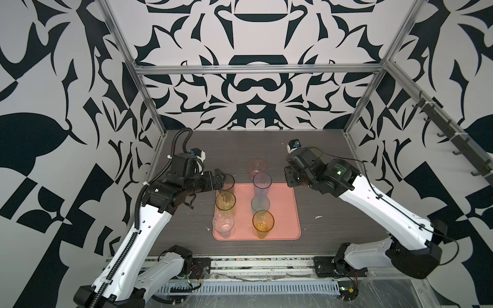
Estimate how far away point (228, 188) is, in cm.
82.6
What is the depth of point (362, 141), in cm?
114.7
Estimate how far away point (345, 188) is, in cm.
43.7
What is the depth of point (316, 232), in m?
0.849
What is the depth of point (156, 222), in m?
0.436
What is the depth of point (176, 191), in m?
0.476
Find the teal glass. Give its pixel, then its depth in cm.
(258, 202), 85.0 cm
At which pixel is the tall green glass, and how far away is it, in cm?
(225, 200), 87.2 cm
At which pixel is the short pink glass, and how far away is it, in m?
(256, 168), 1.037 m
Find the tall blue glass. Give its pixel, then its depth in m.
(261, 189), 0.862 m
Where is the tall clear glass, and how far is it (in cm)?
(223, 224), 85.0 cm
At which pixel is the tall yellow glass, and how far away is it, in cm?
(262, 223), 85.4 cm
